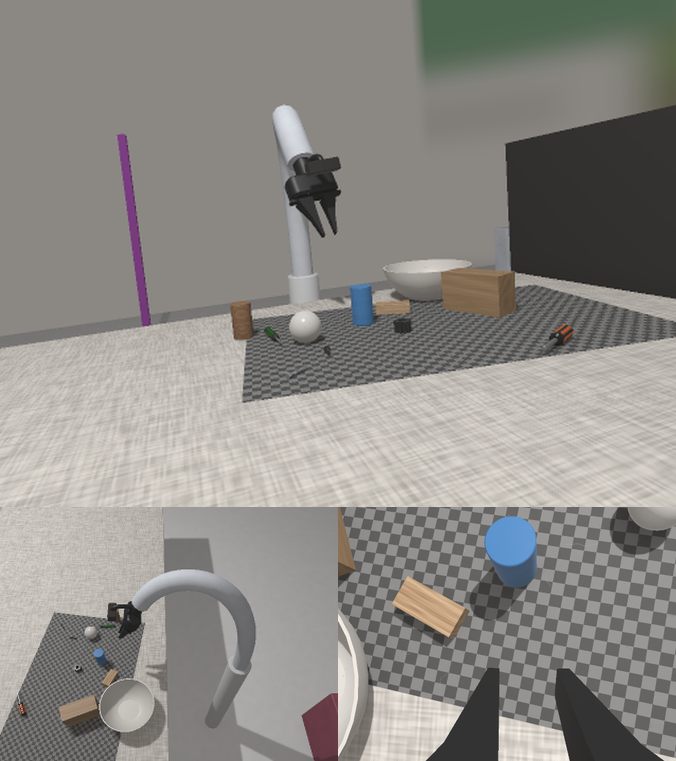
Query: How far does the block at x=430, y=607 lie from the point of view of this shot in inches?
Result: 10.5 in from the camera.
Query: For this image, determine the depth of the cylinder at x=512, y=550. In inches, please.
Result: The camera is 8.3 in from the cylinder at x=512, y=550.
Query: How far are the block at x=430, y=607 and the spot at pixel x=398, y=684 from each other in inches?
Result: approx 3.2 in
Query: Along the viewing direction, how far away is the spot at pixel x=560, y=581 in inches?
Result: Close to 10.8 in.
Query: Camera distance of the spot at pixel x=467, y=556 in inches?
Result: Close to 11.3 in.
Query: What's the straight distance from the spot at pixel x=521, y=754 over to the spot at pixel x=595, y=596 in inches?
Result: Just about 6.2 in.
